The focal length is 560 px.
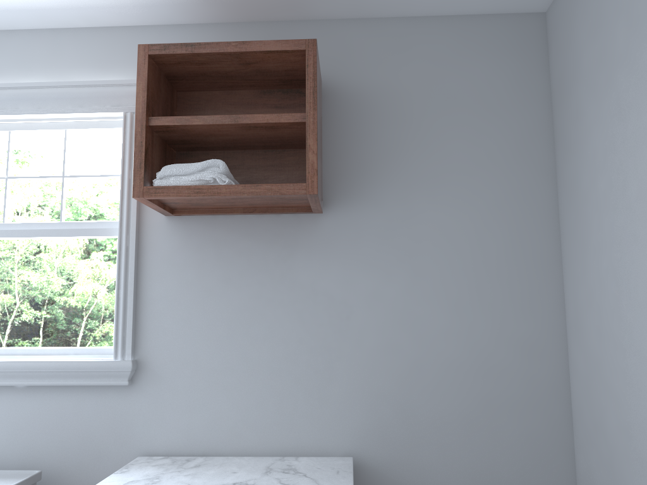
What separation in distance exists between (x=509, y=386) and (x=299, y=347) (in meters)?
0.82

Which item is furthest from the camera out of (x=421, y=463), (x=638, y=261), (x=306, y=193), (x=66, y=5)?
(x=66, y=5)

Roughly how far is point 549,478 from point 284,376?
1067mm

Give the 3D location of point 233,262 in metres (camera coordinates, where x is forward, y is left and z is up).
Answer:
(2.26, 0.36, -0.08)

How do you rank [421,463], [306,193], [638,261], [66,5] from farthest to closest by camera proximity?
[66,5]
[421,463]
[306,193]
[638,261]

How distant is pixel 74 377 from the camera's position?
220cm

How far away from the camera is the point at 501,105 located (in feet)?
7.54

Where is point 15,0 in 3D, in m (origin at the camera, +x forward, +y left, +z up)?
(2.23, 1.22, 0.96)

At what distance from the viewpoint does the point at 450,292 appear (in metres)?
2.21

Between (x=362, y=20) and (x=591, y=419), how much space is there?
179 cm

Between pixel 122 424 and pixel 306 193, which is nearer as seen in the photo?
pixel 306 193

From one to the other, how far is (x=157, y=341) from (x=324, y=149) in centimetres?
103

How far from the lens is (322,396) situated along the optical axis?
2177mm

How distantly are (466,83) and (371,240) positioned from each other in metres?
0.77

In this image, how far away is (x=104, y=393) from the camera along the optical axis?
2.22 meters

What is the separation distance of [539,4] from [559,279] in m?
1.12

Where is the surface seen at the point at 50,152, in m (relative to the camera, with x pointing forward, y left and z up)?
(14.53, 7.07, 2.34)

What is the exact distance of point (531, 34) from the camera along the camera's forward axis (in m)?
2.33

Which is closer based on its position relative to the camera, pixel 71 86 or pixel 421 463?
pixel 421 463

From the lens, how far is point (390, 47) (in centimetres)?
235

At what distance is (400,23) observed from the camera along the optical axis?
2.37 meters

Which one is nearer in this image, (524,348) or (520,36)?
(524,348)

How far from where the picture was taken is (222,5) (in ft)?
7.45
